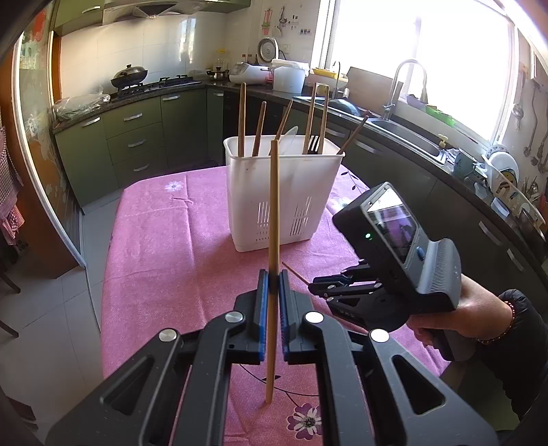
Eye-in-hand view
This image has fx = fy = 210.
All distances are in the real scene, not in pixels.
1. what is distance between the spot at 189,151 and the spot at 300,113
Straight line: 118 cm.
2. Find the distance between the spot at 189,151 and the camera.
I'd say 170 cm.
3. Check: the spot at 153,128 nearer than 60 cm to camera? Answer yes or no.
No
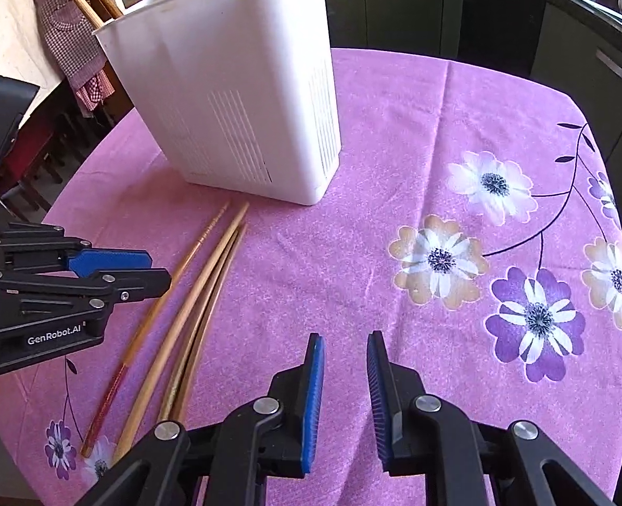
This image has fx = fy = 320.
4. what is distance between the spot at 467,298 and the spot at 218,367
Straight line: 15 cm.
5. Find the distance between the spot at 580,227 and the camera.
I'd say 18 cm.
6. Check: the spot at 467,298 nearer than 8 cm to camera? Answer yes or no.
No
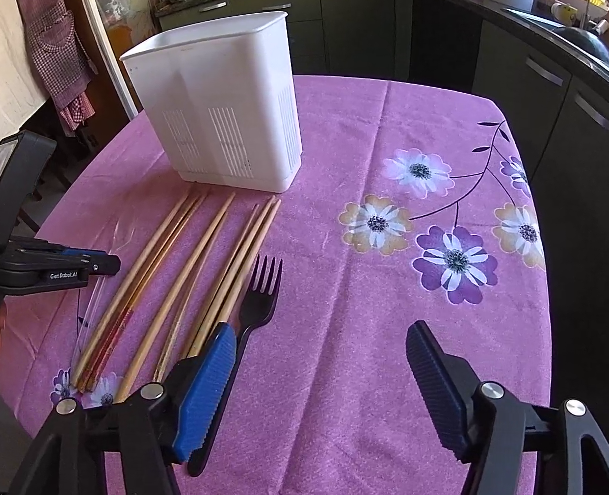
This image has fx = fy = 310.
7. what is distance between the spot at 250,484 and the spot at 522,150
Straight line: 88 cm.
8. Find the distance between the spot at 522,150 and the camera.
I'd say 65 cm.
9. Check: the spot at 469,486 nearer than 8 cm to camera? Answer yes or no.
Yes
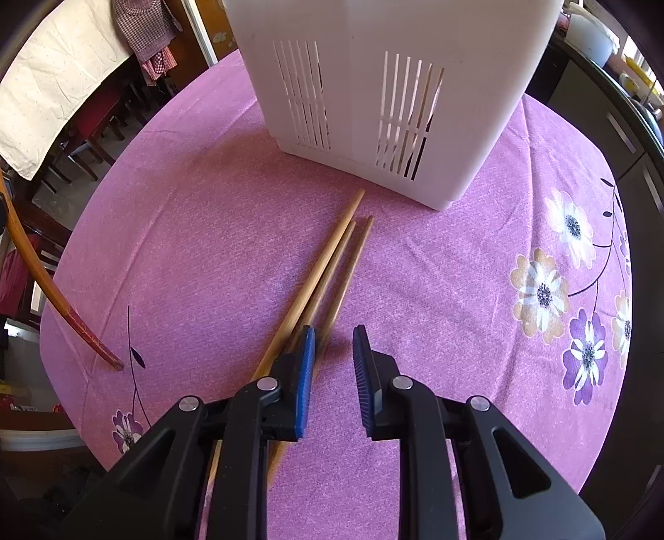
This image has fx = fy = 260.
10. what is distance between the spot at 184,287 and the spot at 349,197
Straight line: 12 cm.
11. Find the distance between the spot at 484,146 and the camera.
I'd say 9 cm.
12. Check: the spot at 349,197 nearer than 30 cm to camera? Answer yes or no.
Yes
